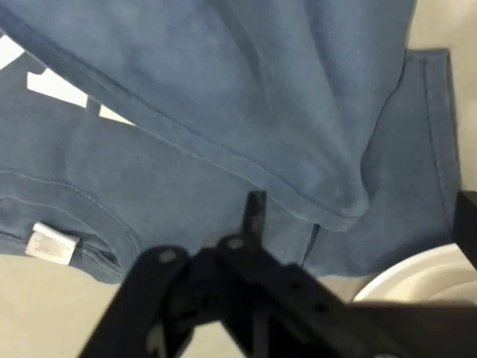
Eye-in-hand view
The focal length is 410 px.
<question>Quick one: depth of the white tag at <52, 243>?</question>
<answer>33.6 cm</answer>
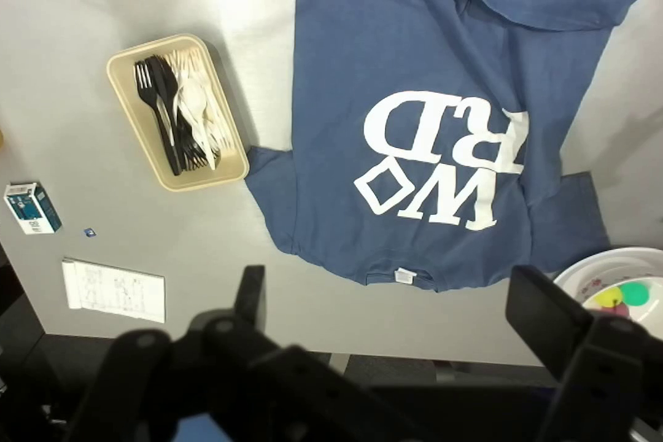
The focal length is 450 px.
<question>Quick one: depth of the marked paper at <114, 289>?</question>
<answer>94.8 cm</answer>
